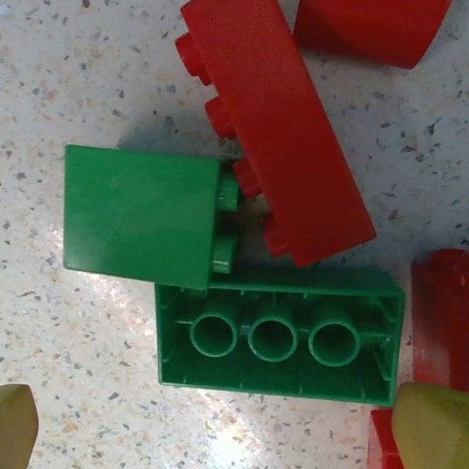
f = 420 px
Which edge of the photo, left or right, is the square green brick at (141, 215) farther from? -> right
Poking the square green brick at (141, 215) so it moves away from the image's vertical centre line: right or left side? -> right
